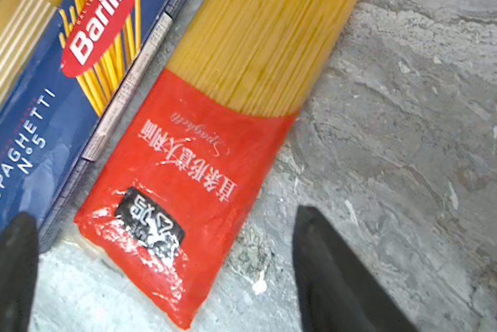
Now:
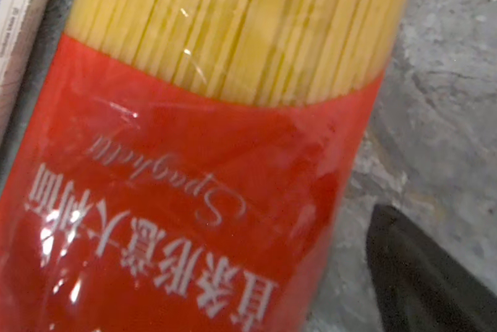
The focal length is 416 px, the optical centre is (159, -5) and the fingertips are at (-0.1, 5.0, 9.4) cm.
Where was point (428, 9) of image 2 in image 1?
[325, 95]
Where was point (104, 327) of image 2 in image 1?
[165, 187]
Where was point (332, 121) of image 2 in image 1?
[270, 126]
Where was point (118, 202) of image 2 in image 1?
[178, 139]
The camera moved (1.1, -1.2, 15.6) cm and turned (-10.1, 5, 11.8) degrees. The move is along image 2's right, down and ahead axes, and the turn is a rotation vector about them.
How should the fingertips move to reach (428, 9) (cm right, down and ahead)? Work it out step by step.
In image 1: (325, 95)
Lens distortion: small
Corrected for the turn = (325, 95) rotated by (10.1, -5, -11.8) degrees = (290, -12)
Shift in x = 290 - 428 = -138 px
Pixels from centre = 290 - 159 = 131 px
Depth = (focal length * move right - pixels from centre * move ahead) / shift = (416 * 1.1 - 131 * 15.6) / (-138) = (457.6 - 2043.6) / (-138) = -1586 / (-138) = 11.5 cm
Right of the camera = (x - centre x) * depth / focal length = (428 - 159) * 11.5 / 416 = 7.4 cm
Down from the camera = (y - centre y) * depth / focal length = (9 - (-5)) * 11.5 / 416 = 0.4 cm
Offset = (right, down, depth) - fingertips = (7.4, 0.4, 11.5) - (-0.1, 5.0, 9.4) = (7.5, -4.6, 2.1) cm
If I closed now, would that point be between the fingertips? no
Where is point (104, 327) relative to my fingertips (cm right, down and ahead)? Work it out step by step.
In image 1: (165, 187)
Lens distortion: small
Corrected for the turn = (165, 187) rotated by (10.1, -5, -11.8) degrees = (159, 103)
Shift in y = 103 - 327 = -224 px
Pixels from centre = 103 - (-5) = 108 px
Depth = (focal length * move down - pixels from centre * move ahead) / shift = (416 * (-1.2) - 108 * 15.6) / (-224) = (-499.2 - 1684.8) / (-224) = -2184 / (-224) = 9.8 cm
Right of the camera: about -1.3 cm
Down from the camera: about 7.4 cm
Offset = (right, down, depth) - fingertips = (-1.3, 7.4, 9.8) - (-0.1, 5.0, 9.4) = (-1.2, 2.4, 0.4) cm
If I closed now, would that point be between the fingertips? no
